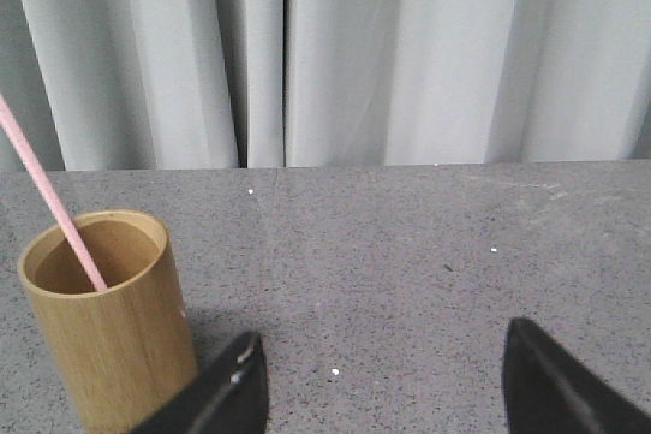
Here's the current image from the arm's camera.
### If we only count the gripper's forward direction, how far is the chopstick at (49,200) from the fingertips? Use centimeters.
Around 23.0cm

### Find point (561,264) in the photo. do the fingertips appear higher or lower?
Lower

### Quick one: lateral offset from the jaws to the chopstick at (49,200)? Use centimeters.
Left: 19.9cm

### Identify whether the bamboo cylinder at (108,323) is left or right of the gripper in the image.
Left

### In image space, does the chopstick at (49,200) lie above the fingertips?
Yes

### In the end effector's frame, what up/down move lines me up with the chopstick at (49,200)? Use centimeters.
Down: 4.8cm

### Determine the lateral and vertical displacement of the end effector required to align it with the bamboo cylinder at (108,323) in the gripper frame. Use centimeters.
Left: 14.9cm; down: 9.9cm

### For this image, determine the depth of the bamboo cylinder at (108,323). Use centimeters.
Around 31.8cm

